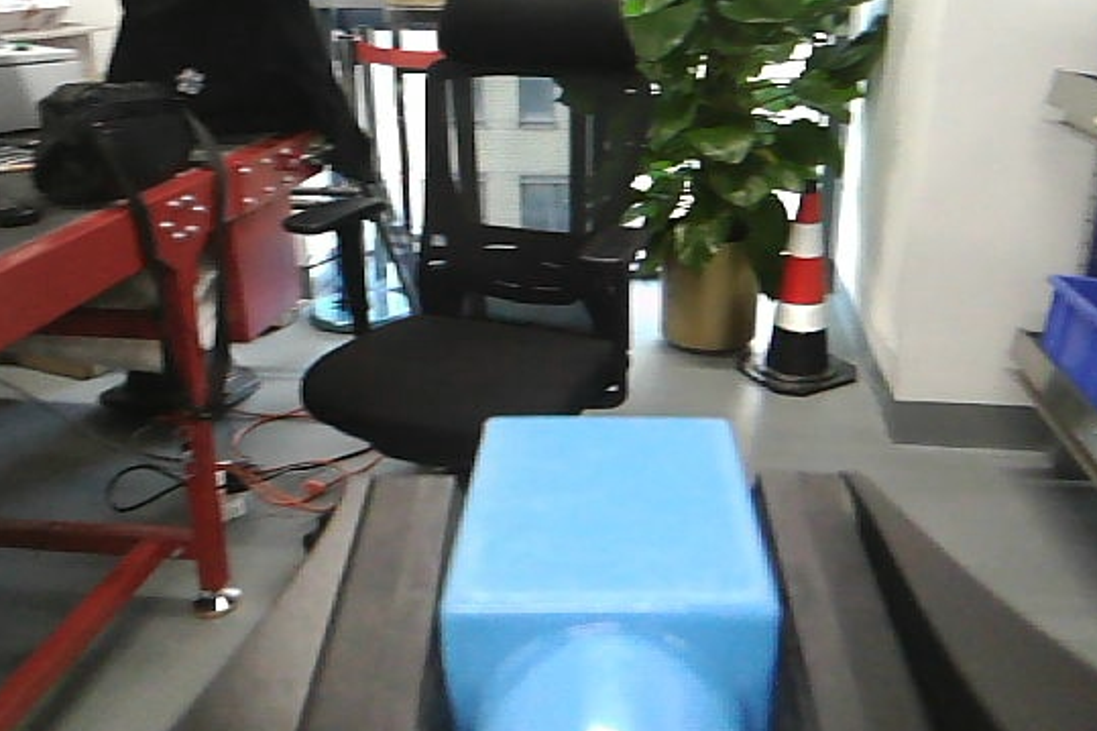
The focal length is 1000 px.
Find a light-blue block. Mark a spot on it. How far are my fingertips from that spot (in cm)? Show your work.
Where the fingertips would meet: at (602, 524), depth ≈ 12.0 cm
Light-blue block: at (609, 607), depth ≈ 8.6 cm
Forward = object depth - fingertip depth = 8.6 - 12.0 = -3.4 cm
Right of the fingertips ≈ 0.1 cm
Down from the fingertips ≈ -0.2 cm
Distance = √(forward² + right² + down²) = √((-3.4)² + 0.1² + (-0.2)²) = 3.4 cm
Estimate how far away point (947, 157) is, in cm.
208.8
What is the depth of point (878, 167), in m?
2.54
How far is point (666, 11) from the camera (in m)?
2.42
